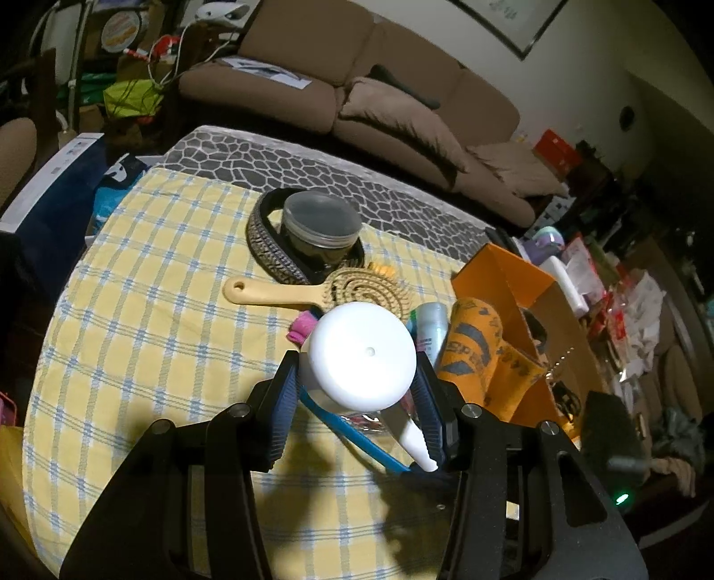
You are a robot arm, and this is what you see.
**What's the distance from my viewpoint to the lidded jar at 322,219, in cm? Answer in JSON.**
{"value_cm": 26.3}

**What's the depth to the white-capped bottle at 362,353, in cm? Answer in JSON.**
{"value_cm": 9.7}

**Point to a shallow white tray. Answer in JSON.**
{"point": null}

